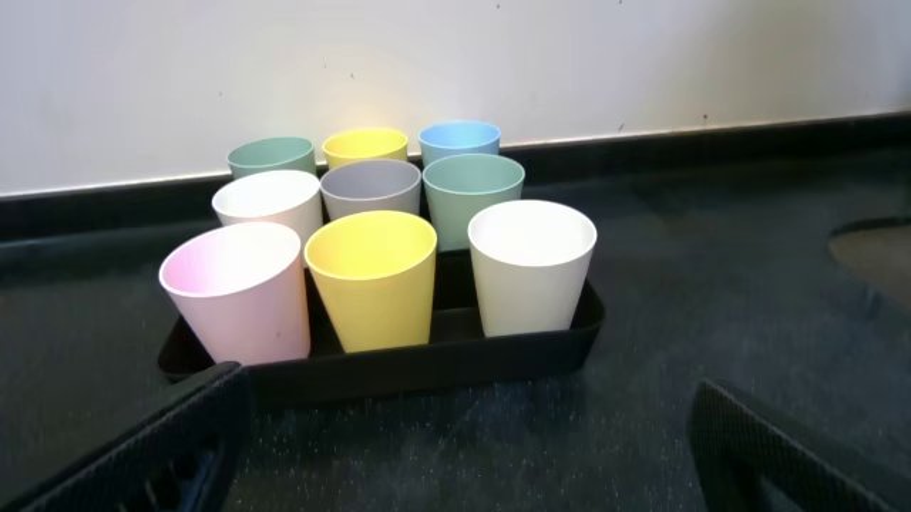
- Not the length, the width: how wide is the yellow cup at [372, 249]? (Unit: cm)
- roughly 6 centimetres
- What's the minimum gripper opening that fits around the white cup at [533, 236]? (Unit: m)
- The white cup at [533, 236]: about 0.06 metres.
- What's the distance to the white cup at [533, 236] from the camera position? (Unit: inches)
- The camera is 12 inches from the white cup at [533, 236].
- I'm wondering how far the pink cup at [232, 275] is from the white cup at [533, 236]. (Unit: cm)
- I'd say 19 centimetres.
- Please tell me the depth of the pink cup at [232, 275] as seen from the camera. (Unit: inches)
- Close to 11 inches.
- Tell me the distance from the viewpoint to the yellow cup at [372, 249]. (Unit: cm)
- Roughly 30 centimetres from the viewpoint.
